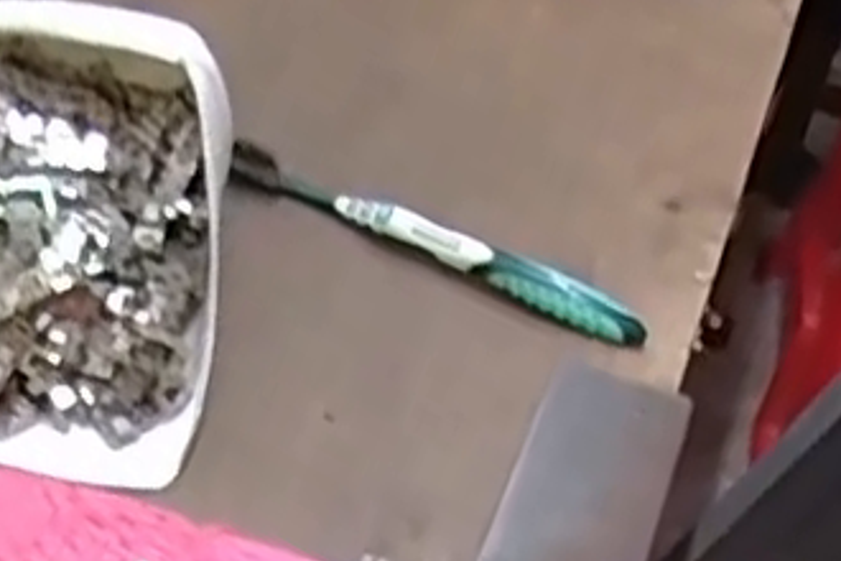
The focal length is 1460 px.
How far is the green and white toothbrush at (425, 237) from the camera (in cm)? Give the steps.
Edge pixels: (234, 151), (646, 336)
True size parallel to the image plane ≈ 17.7 cm
Size in the image = sqrt((646 - 234)^2 + (336 - 151)^2) = 452 px
Distance from the camera = focal length * true size / size in the image = 1460 * 17.7 / 452 = 57.2 cm
